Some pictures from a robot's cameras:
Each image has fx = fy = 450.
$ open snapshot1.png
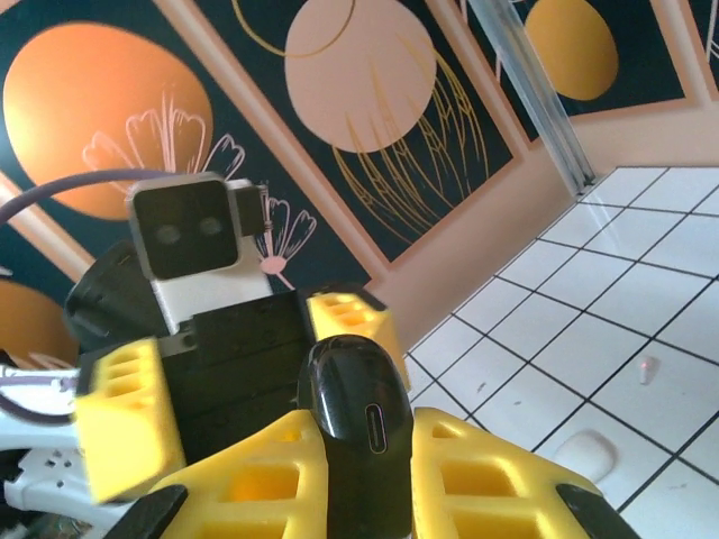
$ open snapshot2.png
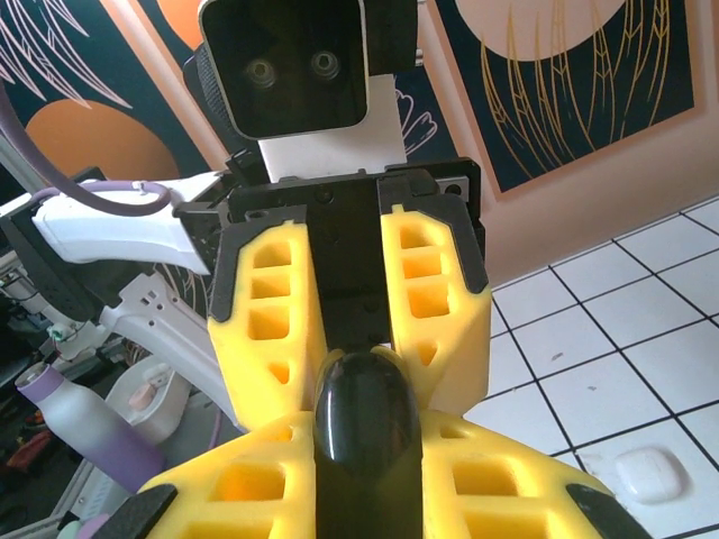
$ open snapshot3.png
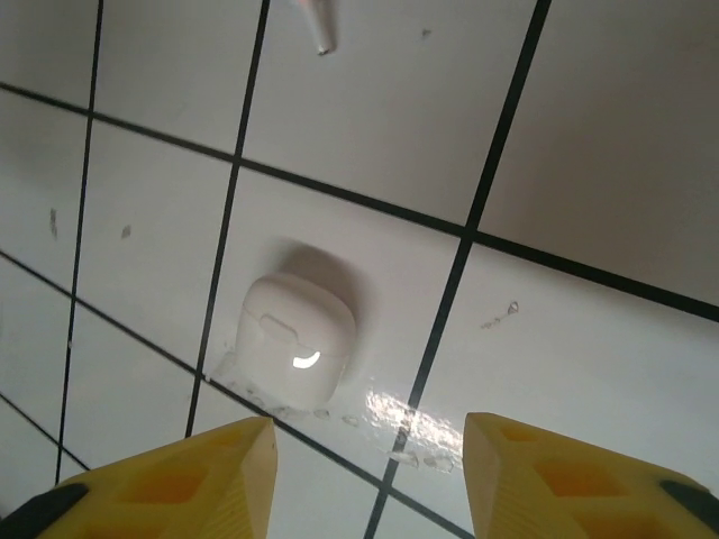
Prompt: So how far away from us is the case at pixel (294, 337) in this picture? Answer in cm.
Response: 15.2 centimeters

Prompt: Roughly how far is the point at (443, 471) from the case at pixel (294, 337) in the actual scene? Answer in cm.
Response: 7.0 centimeters

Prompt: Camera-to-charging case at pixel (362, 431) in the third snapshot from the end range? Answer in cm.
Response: 8.0 centimeters

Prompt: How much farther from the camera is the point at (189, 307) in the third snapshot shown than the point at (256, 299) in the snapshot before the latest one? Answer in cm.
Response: 9.0 centimeters

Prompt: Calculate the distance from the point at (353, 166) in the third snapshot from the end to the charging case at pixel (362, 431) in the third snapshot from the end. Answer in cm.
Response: 69.4 centimeters

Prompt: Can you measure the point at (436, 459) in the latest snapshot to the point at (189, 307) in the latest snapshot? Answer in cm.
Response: 12.7 centimeters

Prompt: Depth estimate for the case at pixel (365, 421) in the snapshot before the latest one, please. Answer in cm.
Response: 7.4 centimeters

